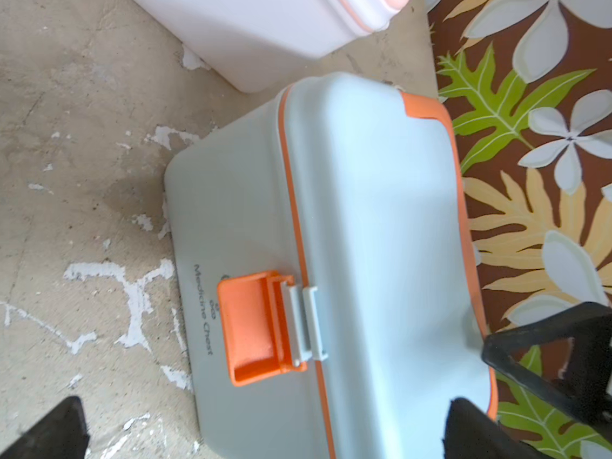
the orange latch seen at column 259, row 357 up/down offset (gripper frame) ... down: 5 centimeters
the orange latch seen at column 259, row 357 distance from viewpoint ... 17 centimeters
